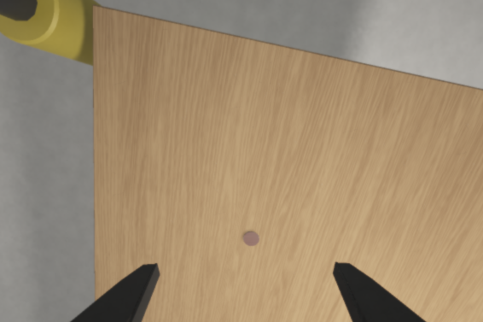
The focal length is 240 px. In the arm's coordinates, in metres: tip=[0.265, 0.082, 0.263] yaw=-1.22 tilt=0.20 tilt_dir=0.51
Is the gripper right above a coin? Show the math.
Coin: at (251, 238)
Where the gripper would land: (251, 163)
Offset right in the image ≈ -0.001 m
Offset up in the image ≈ -0.114 m
Image right, in the arm's axes = (cos(yaw), sin(yaw)) = (cos(-1.22), sin(-1.22)) = (0.344, -0.939)
Image up, in the arm's axes = (-sin(yaw), cos(yaw)) = (0.939, 0.344)
Move = offset right × image right + offset up × image up = -0.001 × (0.344, -0.939) + (-0.114) × (0.939, 0.344) = (-0.107, -0.038) m
New position = tip + move = (0.265, 0.082) + (-0.107, -0.038) = (0.158, 0.044) m
Distance to move = √((-0.107)² + (-0.038)²) = 0.114 m
Lined up (within 0.02 m)? 0.114 ≥ 0.02, so no
